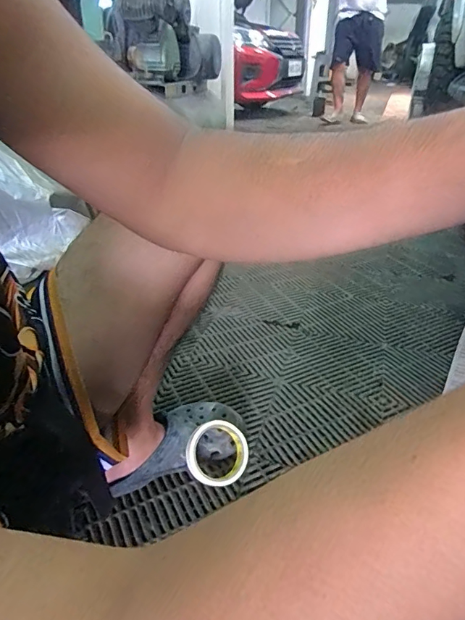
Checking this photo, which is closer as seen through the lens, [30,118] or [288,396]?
[30,118]

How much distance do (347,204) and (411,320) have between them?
0.909 m

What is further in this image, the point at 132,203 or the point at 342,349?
the point at 342,349

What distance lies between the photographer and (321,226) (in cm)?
23.6

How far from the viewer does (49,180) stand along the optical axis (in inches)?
45.18

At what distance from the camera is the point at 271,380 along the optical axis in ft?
2.812

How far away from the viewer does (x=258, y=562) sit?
0.135 m

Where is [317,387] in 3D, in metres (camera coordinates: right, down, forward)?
(0.169, 0.154, 0.835)

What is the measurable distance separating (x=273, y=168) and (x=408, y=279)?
1.129m

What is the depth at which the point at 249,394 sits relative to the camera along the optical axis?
0.820 meters

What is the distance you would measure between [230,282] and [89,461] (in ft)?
2.759

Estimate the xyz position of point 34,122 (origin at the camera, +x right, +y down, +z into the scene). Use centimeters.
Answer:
(-11.7, -11.1, 25.0)

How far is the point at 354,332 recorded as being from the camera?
101.4 cm

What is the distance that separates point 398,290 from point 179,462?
2.710 ft

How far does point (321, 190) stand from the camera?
225 mm

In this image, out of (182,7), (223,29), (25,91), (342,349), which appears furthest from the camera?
(223,29)

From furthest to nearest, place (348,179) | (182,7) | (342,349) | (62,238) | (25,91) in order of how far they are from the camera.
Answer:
(182,7)
(62,238)
(342,349)
(25,91)
(348,179)

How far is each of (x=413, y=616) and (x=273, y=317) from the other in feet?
3.088

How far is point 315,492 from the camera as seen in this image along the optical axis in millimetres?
141

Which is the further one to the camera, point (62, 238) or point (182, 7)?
point (182, 7)

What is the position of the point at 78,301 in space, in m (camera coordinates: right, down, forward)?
(-0.176, -0.010, 0.480)

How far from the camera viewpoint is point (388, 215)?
0.699ft

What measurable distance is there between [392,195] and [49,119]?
0.199m
